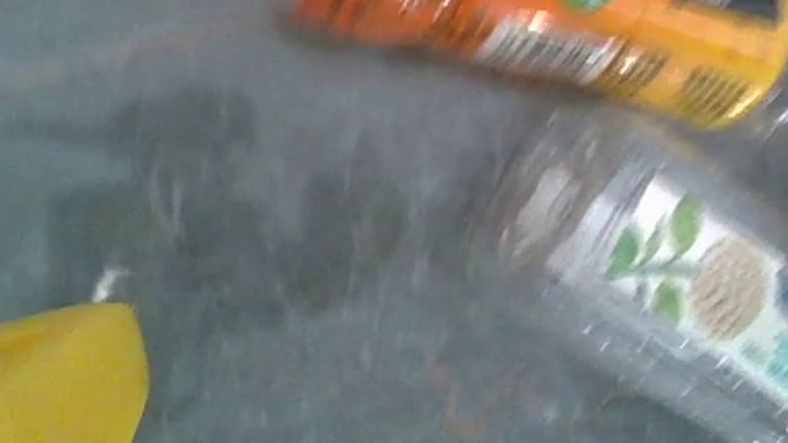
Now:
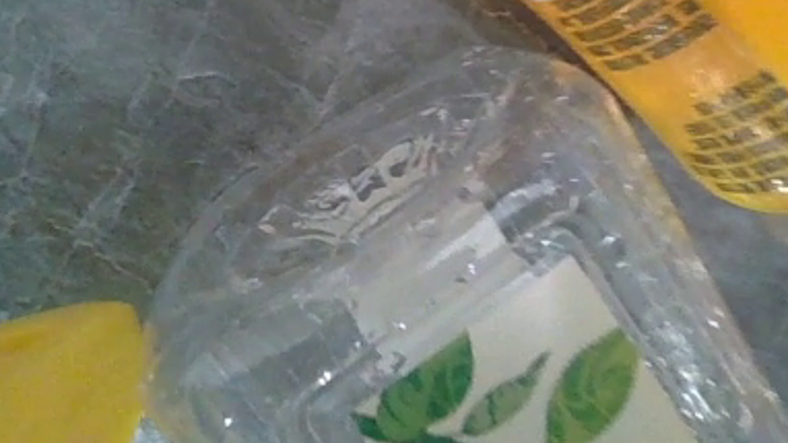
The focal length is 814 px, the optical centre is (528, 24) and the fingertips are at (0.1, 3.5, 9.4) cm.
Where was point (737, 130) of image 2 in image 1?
[697, 95]
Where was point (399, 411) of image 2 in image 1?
[615, 265]
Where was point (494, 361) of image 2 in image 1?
[642, 230]
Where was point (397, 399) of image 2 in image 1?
[612, 262]
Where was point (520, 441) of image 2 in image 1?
[667, 255]
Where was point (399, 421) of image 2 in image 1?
[617, 269]
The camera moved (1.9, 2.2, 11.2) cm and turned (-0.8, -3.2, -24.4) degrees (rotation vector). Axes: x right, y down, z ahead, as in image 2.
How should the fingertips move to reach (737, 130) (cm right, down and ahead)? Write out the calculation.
Same point in image 1: (697, 95)
Lens distortion: small
With the camera's turn undone = (697, 95) rotated by (0.8, 3.2, 24.4) degrees = (701, 158)
Parallax in x = 701 - 737 = -36 px
Pixels from centre = 701 - 528 = 173 px
Depth = (focal length * move right - pixels from centre * move ahead) / parallax = (814 * 1.9 - 173 * 11.2) / (-36) = (1546.6 - 1937.6) / (-36) = -391 / (-36) = 10.9 cm
Right of the camera = (x - centre x) * depth / focal length = (737 - 528) * 10.9 / 814 = 2.8 cm
Down from the camera = (y - centre y) * depth / focal length = (130 - 24) * 10.9 / 814 = 1.4 cm
From the fingertips = (right, down, depth) - fingertips = (2.8, 1.4, 10.9) - (0.1, 3.5, 9.4) = (2.7, -2.1, 1.5) cm
Between the fingers? no
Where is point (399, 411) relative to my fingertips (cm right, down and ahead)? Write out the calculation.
Same point in image 1: (615, 265)
Lens distortion: small
With the camera's turn undone = (615, 265) rotated by (0.8, 3.2, 24.4) degrees = (554, 278)
Parallax in x = 554 - 399 = 155 px
Pixels from centre = 554 - 528 = 26 px
Depth = (focal length * move right - pixels from centre * move ahead) / parallax = (814 * 1.9 - 26 * 11.2) / 155 = (1546.6 - 291.2) / 155 = 1255.4 / 155 = 8.1 cm
Right of the camera = (x - centre x) * depth / focal length = (399 - 528) * 8.1 / 814 = -1.3 cm
Down from the camera = (y - centre y) * depth / focal length = (411 - 24) * 8.1 / 814 = 3.9 cm
From the fingertips = (right, down, depth) - fingertips = (-1.3, 3.9, 8.1) - (0.1, 3.5, 9.4) = (-1.4, 0.4, -1.3) cm
Between the fingers? yes
